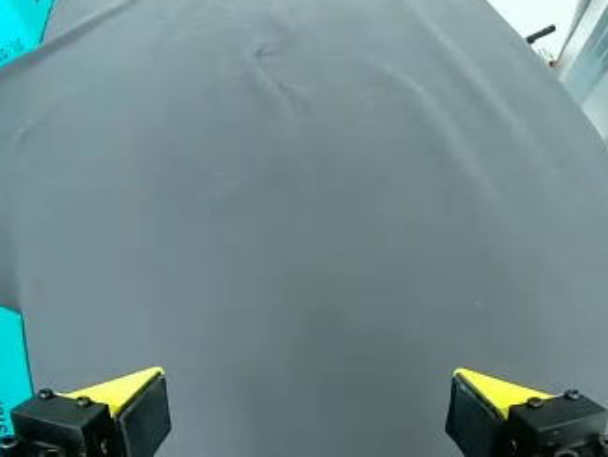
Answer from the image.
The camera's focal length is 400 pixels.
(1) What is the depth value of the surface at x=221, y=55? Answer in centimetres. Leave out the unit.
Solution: 41.5
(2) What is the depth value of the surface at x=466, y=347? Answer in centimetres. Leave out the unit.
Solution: 28.4
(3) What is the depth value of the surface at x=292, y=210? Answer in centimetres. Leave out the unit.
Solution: 33.3
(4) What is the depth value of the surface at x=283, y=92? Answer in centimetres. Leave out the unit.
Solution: 38.9
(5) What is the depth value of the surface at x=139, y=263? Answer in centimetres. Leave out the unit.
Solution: 31.4
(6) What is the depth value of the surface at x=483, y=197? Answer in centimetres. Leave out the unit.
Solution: 33.7
